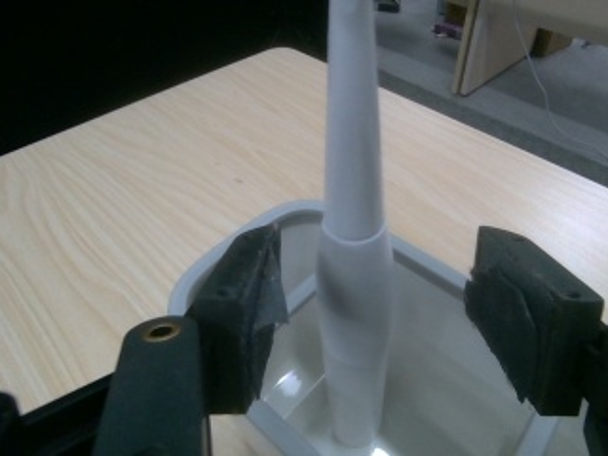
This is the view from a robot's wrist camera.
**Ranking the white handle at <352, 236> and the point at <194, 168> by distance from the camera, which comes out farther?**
The point at <194, 168> is the more distant one.

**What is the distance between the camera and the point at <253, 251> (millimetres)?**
89 mm or so.

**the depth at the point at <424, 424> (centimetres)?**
Roughly 20.6 cm.

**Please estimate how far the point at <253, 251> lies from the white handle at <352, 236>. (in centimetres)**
Around 2.5 cm, point to point.

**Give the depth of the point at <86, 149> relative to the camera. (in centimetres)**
Roughly 40.1 cm from the viewpoint.

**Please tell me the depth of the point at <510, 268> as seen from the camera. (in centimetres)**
Somewhere near 8.0 cm.

